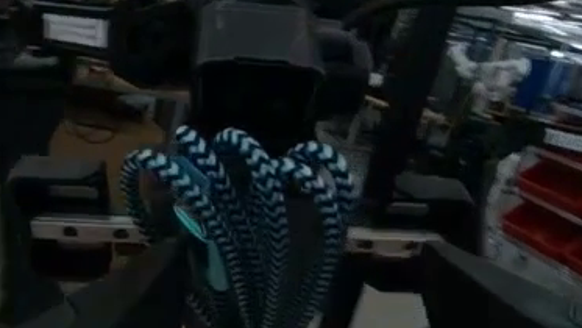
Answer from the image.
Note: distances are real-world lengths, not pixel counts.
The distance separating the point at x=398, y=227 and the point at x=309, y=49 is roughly 8.8 centimeters.
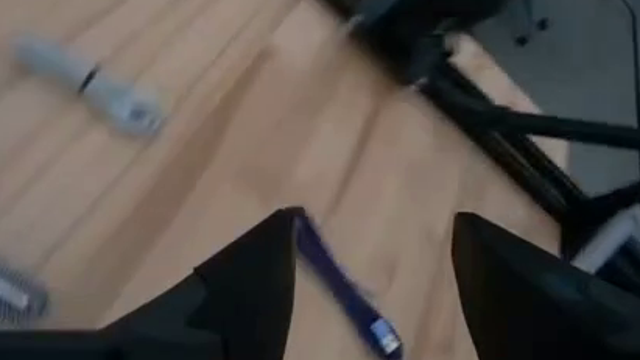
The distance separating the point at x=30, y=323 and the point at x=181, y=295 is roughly 29.7 centimeters.
